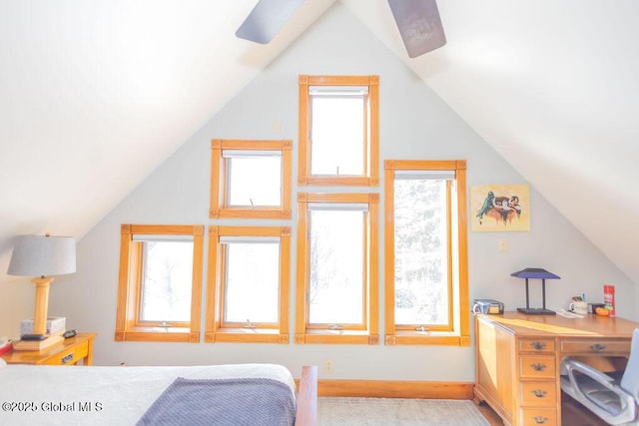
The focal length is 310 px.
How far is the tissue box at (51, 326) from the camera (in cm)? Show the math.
Endpoints: (19, 327), (66, 324)
Actual size ~ 32.8 cm
Size in the image = sqrt((66 - 19)**2 + (327 - 324)**2) = 47 px
Depth = focal length * actual size / size in the image = 310 * 32.8 / 47 = 216.3 cm
